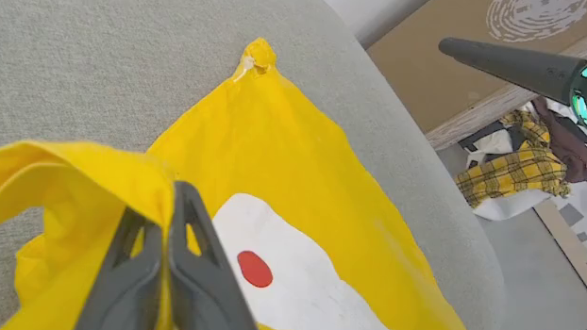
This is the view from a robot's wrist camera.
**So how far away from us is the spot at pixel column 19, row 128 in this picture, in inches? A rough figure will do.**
About 7 in.

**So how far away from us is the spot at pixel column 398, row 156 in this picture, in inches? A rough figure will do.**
About 18 in.

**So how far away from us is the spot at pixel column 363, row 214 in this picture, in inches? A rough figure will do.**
About 14 in.

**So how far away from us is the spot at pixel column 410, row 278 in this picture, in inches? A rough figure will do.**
About 14 in.

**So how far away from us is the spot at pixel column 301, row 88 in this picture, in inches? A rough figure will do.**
About 15 in.

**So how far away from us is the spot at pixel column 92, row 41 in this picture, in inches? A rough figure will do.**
About 10 in.

